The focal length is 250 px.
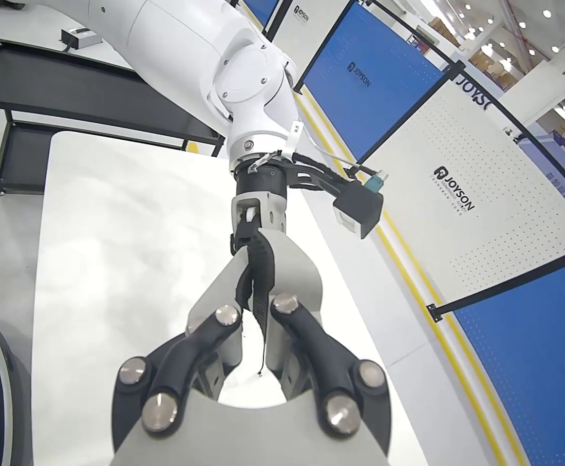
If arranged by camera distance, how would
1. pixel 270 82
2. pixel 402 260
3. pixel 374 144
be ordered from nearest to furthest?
pixel 270 82
pixel 402 260
pixel 374 144

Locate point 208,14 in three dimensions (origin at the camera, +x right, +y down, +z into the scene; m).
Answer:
(-0.068, -0.205, 0.214)

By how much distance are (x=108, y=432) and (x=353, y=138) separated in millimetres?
2302

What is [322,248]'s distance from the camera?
0.632m

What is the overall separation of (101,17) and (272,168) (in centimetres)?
21.4

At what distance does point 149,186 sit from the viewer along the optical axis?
1.475ft

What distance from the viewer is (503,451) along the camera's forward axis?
1.426 m

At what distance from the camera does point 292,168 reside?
0.261 meters

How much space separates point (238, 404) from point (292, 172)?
1.073 feet

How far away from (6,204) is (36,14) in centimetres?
140.0

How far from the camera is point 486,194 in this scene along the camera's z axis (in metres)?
1.515

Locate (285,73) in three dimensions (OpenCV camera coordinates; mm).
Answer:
(4, -179, 274)

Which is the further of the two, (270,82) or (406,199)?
(406,199)

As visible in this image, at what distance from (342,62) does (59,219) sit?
2.483 meters

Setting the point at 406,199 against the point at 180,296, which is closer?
the point at 180,296

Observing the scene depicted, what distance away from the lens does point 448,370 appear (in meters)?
1.538

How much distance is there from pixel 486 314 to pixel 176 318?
5.894 ft

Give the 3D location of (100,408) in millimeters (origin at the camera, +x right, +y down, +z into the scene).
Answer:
(-208, 203, 262)

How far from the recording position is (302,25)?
2436 mm

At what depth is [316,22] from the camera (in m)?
2.319

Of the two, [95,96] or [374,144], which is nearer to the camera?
[95,96]

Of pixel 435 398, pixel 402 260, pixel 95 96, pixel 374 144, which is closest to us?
pixel 95 96

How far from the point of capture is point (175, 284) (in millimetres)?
387
